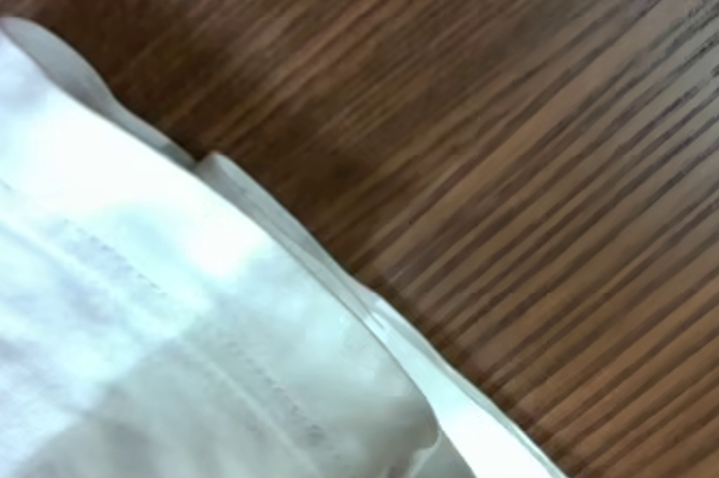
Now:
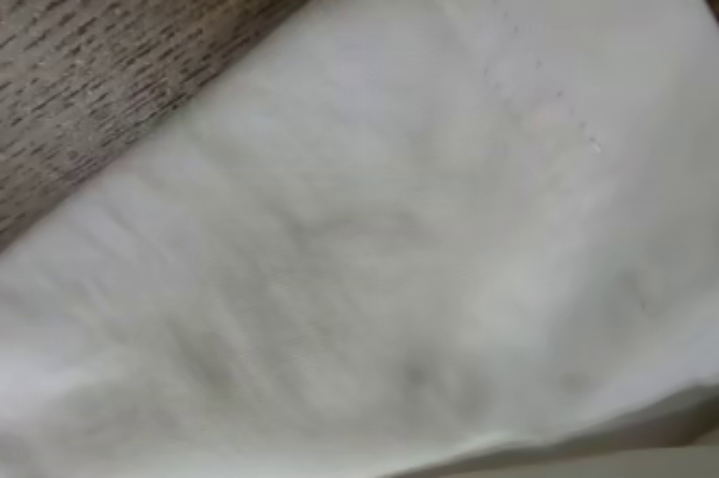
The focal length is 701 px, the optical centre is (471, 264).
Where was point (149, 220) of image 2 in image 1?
out of view
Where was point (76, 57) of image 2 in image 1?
out of view
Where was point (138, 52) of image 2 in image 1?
out of view
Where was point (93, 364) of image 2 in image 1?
out of view
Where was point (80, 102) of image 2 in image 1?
out of view
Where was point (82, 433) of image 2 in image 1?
out of view
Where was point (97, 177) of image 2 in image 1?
out of view
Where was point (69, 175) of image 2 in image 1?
out of view
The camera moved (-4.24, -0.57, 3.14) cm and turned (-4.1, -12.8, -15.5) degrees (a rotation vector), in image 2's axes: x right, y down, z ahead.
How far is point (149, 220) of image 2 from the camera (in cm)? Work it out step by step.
Match in image 1: out of view, so can't triangulate
Depth by eye ~ 11.9 cm
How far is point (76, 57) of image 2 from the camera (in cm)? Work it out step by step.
Match in image 1: out of view, so can't triangulate
Depth by eye ~ 10.8 cm
